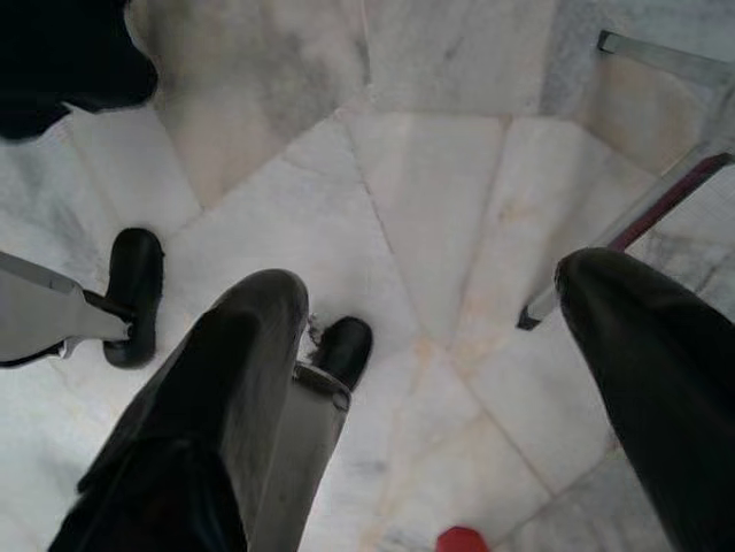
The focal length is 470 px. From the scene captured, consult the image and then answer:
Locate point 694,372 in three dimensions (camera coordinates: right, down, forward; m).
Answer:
(0.044, 0.014, 0.062)

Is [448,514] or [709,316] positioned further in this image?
[448,514]

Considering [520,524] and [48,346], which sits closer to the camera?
[48,346]

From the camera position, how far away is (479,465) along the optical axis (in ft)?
2.146

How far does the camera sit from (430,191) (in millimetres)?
621

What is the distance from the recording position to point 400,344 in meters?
0.637

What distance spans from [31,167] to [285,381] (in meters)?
0.698

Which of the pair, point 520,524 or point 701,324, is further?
point 520,524

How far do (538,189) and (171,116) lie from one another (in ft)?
1.632

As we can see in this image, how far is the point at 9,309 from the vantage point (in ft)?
1.286

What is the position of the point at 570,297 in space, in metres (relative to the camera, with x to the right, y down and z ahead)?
(0.042, 0.006, 0.097)

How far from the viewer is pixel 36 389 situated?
634mm

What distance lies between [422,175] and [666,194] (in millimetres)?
292

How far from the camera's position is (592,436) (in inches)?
25.79

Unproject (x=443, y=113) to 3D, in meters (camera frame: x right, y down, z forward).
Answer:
(0.100, -0.207, 0.612)

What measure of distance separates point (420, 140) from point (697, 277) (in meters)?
0.433

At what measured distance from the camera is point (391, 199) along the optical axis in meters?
0.621

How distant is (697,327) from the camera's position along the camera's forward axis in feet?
0.218

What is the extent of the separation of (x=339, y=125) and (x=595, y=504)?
64.5cm

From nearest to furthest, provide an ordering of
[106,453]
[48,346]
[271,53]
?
[106,453]
[48,346]
[271,53]

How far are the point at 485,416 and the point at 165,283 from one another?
0.478 m

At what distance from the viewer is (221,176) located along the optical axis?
614 mm

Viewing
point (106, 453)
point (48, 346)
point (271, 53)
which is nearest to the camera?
point (106, 453)
